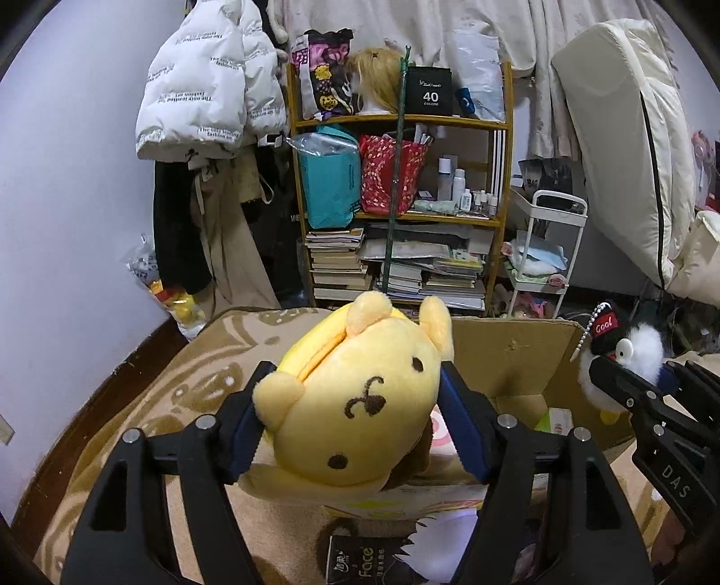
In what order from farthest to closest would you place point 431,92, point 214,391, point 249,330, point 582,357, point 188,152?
point 431,92 > point 188,152 > point 249,330 > point 214,391 > point 582,357

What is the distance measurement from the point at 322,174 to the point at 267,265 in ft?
1.502

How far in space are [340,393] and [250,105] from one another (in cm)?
82.0

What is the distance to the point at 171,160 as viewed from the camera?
54.6 cm

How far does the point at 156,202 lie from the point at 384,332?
0.931 meters

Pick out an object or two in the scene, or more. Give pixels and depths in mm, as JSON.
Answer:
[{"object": "beige patterned rug", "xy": [189, 374], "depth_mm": 347}, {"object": "yellow bear plush", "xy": [356, 410], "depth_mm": 86}]

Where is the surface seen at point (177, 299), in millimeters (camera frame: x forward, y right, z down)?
(870, -657, 23)

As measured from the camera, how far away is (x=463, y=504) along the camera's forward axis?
138 mm

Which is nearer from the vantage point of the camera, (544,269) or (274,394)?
(274,394)

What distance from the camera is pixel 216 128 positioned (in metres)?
0.509

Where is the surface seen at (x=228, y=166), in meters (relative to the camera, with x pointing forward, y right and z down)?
(0.783, -0.424, -0.421)

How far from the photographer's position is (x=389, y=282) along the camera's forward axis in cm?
100.4

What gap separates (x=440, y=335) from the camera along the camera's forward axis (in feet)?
0.386

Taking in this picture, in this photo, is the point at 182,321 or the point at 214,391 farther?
the point at 182,321

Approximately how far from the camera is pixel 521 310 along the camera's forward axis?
931 mm

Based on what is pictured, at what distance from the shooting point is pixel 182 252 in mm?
778

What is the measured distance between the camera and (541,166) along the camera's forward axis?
1.952ft

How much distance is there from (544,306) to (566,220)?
1.987 ft
